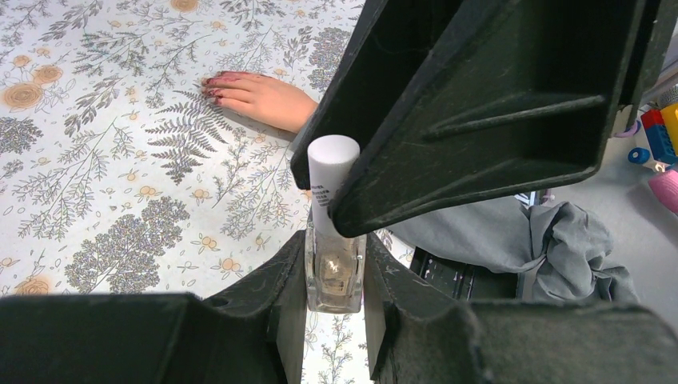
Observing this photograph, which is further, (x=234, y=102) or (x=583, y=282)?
(x=234, y=102)

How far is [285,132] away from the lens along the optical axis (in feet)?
1.542

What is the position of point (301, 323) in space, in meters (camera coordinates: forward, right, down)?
(0.107, -0.012, 0.040)

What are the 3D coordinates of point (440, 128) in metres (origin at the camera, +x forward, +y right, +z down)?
(0.090, 0.026, -0.018)

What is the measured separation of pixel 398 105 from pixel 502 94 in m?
0.030

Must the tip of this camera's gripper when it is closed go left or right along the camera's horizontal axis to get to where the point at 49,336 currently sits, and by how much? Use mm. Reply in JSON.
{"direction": "left", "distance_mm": 25}

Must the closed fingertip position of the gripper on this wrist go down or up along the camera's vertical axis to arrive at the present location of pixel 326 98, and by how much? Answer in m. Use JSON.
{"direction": "up", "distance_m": 0.052}

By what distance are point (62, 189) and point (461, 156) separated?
17.43 inches

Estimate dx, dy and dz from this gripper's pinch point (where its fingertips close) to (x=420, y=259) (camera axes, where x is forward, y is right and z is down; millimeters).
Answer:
(284, 104, 62)

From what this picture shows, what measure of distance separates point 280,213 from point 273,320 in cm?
35.6

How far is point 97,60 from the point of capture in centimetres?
46.1

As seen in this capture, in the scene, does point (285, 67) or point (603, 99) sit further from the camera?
point (285, 67)

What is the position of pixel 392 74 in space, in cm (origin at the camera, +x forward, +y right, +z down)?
(11.9, 1.8, -4.2)

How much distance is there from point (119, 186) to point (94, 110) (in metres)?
0.117

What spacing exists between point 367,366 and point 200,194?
0.270m

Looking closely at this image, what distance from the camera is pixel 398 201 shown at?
9.7 cm

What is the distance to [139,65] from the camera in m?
0.471

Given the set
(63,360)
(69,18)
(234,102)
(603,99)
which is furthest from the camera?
(69,18)

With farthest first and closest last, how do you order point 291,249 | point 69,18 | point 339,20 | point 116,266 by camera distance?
point 339,20, point 69,18, point 116,266, point 291,249

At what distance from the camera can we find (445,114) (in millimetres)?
89

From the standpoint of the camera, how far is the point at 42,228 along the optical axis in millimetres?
356

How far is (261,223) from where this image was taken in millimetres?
408

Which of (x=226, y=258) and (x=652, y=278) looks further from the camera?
(x=652, y=278)

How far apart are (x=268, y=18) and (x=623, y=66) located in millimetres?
576

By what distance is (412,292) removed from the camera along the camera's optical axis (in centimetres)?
8.2

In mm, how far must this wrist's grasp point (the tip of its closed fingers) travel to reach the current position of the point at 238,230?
276

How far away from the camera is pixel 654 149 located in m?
0.568
